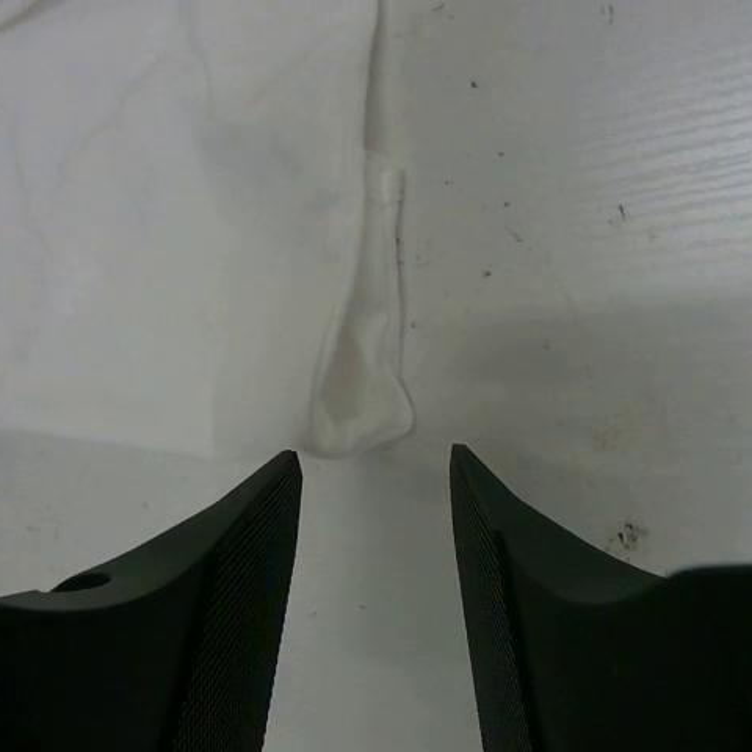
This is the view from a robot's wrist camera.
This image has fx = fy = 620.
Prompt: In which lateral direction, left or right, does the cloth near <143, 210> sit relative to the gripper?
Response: Left.

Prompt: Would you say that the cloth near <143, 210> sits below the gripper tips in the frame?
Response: No.

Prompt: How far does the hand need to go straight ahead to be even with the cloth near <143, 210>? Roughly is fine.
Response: 4 inches.

